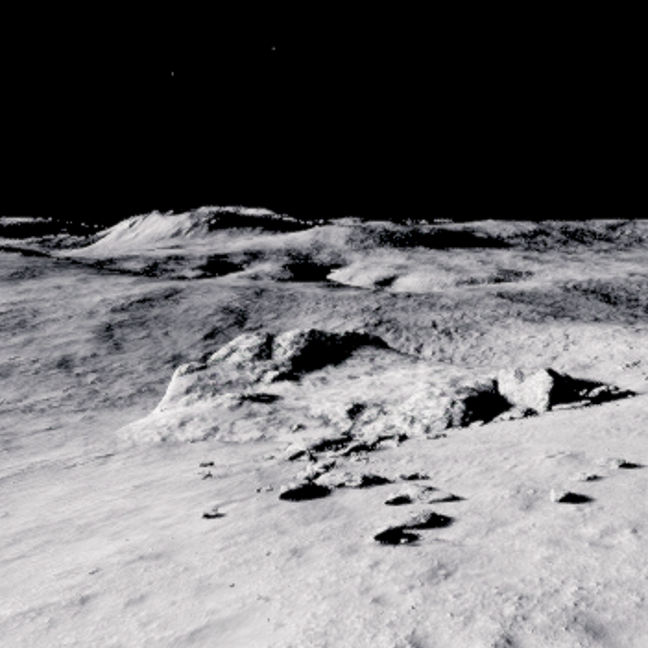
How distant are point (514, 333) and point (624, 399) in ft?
141

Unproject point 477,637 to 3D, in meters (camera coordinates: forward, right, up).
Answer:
(7.82, 1.92, -4.11)

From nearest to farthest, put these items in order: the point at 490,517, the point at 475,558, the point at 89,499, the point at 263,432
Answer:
the point at 475,558, the point at 490,517, the point at 89,499, the point at 263,432

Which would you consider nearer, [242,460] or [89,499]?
[89,499]

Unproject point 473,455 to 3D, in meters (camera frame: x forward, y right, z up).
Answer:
(19.32, 4.47, -4.22)

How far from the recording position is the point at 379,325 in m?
77.1

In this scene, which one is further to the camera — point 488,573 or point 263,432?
point 263,432

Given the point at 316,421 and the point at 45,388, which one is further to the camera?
the point at 45,388

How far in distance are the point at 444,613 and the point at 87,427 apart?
30821mm

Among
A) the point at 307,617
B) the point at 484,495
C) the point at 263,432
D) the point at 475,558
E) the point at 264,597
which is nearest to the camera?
the point at 307,617

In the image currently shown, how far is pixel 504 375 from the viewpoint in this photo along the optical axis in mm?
29891

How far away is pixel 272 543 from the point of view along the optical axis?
39.9ft

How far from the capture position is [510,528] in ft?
39.2

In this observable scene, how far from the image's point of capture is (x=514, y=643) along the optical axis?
25.1 feet

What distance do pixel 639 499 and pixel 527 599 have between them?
5436mm

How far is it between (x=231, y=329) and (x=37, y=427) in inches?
1645

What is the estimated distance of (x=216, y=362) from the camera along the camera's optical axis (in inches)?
1851

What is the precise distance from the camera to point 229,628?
840 centimetres

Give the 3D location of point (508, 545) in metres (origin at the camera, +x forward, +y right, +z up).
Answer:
(11.05, 3.19, -4.04)

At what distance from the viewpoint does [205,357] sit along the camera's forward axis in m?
62.6

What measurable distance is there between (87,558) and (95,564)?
1.71 feet

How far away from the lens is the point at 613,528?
1147 centimetres

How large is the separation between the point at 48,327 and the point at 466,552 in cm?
7502
